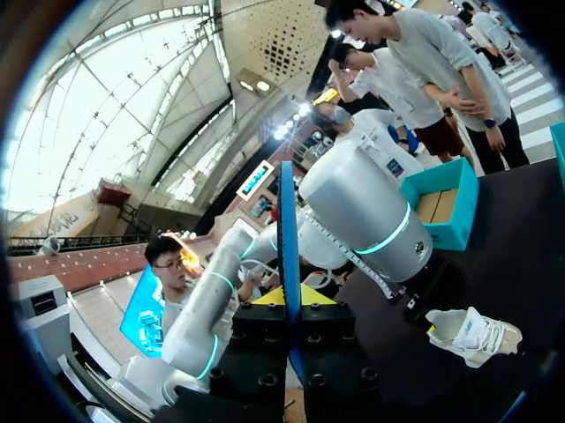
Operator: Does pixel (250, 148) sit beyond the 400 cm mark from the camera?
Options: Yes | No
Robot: Yes
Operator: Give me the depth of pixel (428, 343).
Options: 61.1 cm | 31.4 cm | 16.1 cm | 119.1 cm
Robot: 31.4 cm
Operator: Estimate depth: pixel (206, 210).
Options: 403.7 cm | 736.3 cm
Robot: 736.3 cm
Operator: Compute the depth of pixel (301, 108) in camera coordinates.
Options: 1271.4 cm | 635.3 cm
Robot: 635.3 cm
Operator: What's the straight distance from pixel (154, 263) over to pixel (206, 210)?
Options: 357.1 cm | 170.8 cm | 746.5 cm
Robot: 746.5 cm
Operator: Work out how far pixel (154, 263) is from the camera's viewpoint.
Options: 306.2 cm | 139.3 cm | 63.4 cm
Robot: 63.4 cm
